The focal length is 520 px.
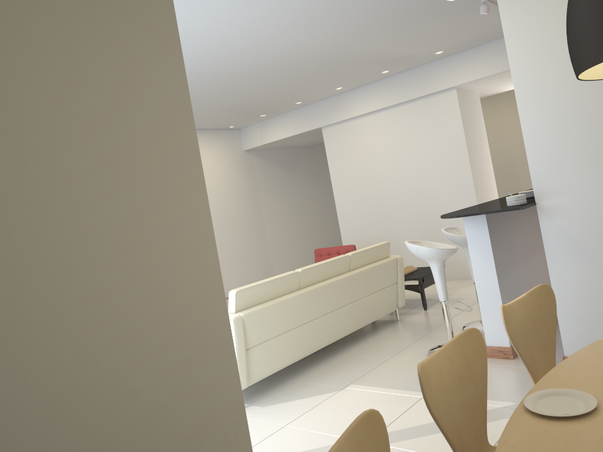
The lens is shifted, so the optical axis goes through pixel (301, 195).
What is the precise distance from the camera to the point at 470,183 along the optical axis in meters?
7.41

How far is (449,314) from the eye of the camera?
14.8ft

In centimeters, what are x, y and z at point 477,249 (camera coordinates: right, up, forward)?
(142, -44, 421)

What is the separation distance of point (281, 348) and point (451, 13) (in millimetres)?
3797

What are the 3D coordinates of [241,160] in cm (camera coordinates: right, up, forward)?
(-117, 67, 1014)

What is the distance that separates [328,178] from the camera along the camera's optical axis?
1212 cm

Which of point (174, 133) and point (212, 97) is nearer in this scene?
point (174, 133)

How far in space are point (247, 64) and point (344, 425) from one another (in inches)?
159

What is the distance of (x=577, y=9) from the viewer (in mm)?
1372

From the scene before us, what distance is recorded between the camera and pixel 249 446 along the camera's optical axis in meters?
2.00

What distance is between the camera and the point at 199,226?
6.50ft

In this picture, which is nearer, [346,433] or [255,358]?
[346,433]

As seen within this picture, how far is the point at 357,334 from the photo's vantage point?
567 cm

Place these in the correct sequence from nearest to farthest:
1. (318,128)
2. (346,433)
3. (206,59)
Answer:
(346,433)
(206,59)
(318,128)

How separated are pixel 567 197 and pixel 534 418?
94.8 inches

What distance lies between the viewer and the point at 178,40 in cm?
204

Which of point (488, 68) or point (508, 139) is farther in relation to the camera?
point (508, 139)

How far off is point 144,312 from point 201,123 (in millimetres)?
7544

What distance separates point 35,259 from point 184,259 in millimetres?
519

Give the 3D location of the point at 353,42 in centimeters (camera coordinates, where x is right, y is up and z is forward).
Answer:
(59, 172, 588)

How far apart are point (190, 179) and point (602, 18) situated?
4.62 feet

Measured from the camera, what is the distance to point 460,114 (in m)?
7.40

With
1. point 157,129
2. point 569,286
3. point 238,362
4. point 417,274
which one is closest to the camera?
point 157,129
